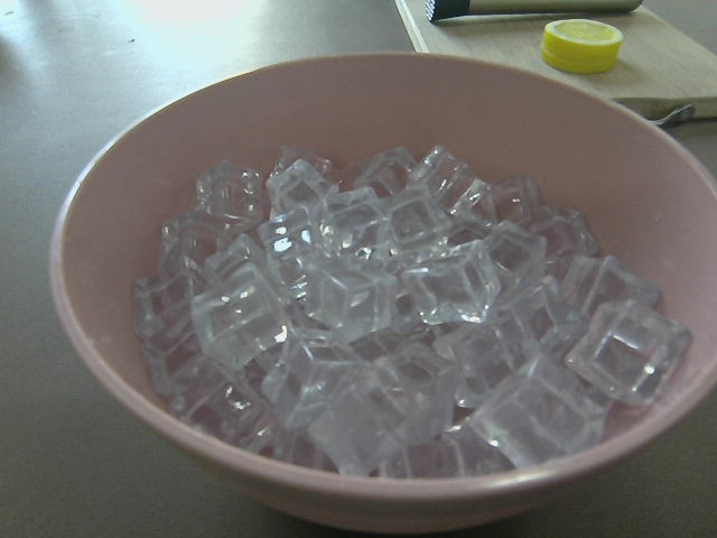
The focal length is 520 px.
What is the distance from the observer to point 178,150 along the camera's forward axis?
20.5 centimetres

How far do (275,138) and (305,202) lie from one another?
4.1 cm

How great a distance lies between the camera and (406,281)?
0.183 m

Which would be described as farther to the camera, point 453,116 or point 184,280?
point 453,116

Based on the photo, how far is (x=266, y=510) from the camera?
18.6 centimetres

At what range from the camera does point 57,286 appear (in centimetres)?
13.4

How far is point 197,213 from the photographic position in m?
0.205

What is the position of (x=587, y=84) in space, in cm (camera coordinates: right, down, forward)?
(17.3, -14.2, 39.4)

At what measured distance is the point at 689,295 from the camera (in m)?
0.159

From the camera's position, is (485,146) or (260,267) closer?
(260,267)

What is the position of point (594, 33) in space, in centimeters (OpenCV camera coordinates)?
(18.7, -19.0, 41.3)

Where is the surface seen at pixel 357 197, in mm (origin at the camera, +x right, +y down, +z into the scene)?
(0, -29, 205)

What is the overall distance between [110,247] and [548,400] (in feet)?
0.469

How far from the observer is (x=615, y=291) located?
17.5cm

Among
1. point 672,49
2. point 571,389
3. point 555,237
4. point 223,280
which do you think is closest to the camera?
point 571,389

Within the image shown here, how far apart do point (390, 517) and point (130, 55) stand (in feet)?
1.638

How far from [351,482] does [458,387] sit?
2.68 inches

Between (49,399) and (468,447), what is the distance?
0.179 metres

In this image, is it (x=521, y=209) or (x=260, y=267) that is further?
(x=521, y=209)

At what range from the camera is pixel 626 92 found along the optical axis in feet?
1.258

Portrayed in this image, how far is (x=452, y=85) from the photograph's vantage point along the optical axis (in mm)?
231

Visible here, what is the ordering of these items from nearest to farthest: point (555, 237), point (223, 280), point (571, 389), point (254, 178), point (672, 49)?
point (571, 389)
point (223, 280)
point (555, 237)
point (254, 178)
point (672, 49)

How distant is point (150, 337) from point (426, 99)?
0.510 feet
